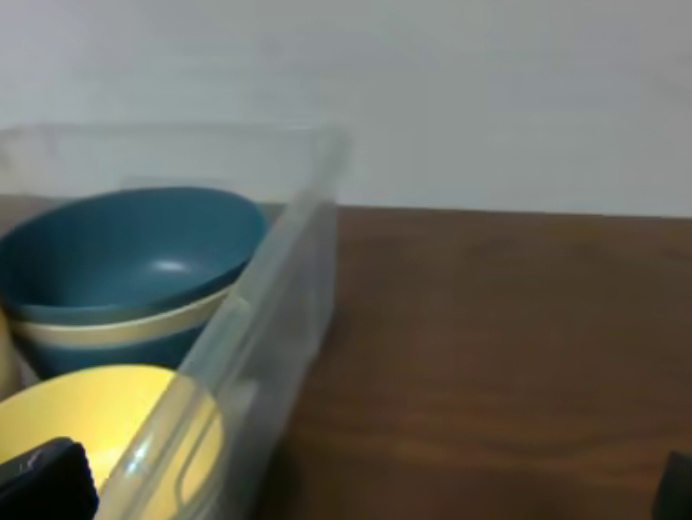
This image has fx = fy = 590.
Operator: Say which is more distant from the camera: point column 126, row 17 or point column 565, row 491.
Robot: The farther one is point column 126, row 17.
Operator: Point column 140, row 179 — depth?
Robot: It's 43.6 centimeters away.
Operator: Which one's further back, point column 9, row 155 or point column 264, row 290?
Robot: Point column 9, row 155 sits farther back.
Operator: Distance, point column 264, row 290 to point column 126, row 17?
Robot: Around 44.8 centimeters.
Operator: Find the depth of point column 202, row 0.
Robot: Maybe 54.6 centimeters.
